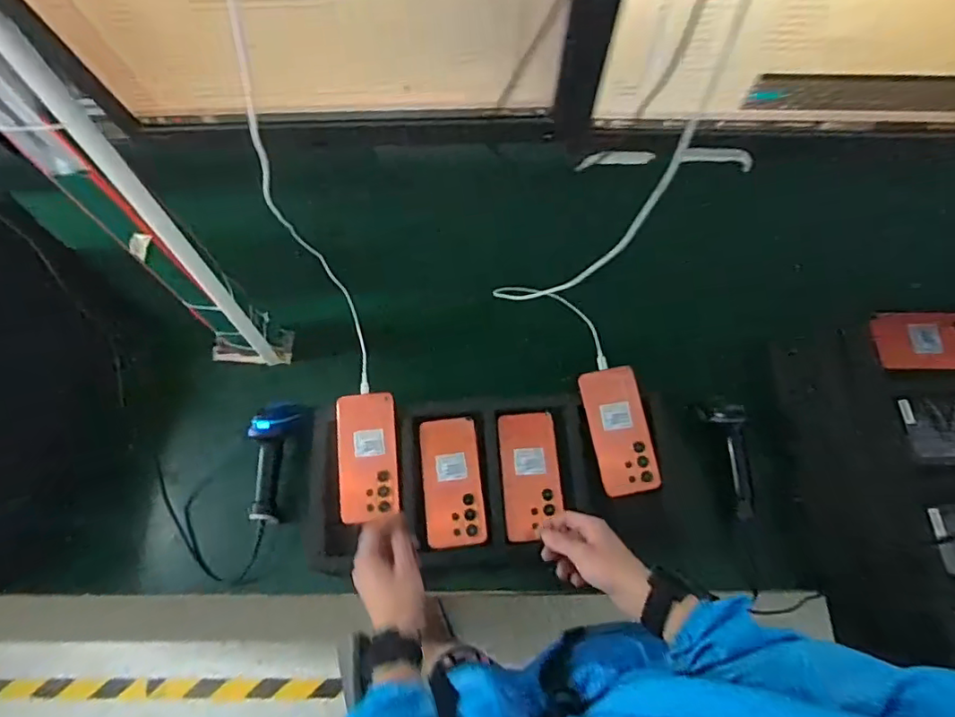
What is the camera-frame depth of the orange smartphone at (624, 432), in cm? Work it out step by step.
Opposite edges: (603, 370), (634, 494)
True size parallel to the image plane ≈ 17.5 cm
Size in pixels = √((634 − 603)² + (494 − 370)²) = 128 px
Focal length ≈ 550 px
Depth = focal length × true size ÷ size in pixels = 550 × 17.5 ÷ 128 = 75.2 cm
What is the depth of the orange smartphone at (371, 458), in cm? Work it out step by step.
Opposite edges: (364, 393), (369, 520)
True size parallel to the image plane ≈ 17.2 cm
Size in pixels = √((369 − 364)² + (520 − 393)²) = 127 px
Depth = focal length × true size ÷ size in pixels = 550 × 17.2 ÷ 127 = 74.5 cm
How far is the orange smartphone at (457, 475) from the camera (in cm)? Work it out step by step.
Opposite edges: (445, 418), (458, 547)
True size parallel to the image plane ≈ 17.5 cm
Size in pixels = √((458 − 445)² + (547 − 418)²) = 130 px
Depth = focal length × true size ÷ size in pixels = 550 × 17.5 ÷ 130 = 74.0 cm
